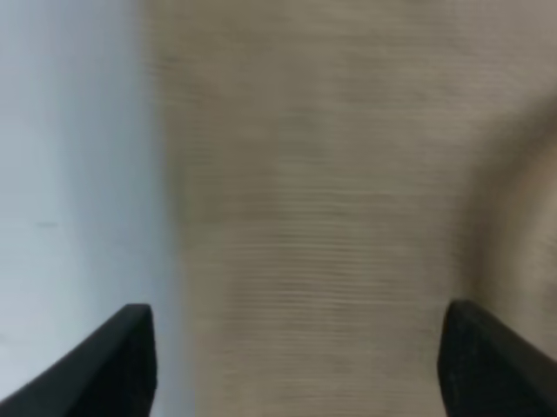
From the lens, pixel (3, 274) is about 8.3 in away.
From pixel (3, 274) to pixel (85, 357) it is 5.4 in.
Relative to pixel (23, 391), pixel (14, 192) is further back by 4.7 in.
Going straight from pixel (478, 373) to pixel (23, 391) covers 3.2 in.
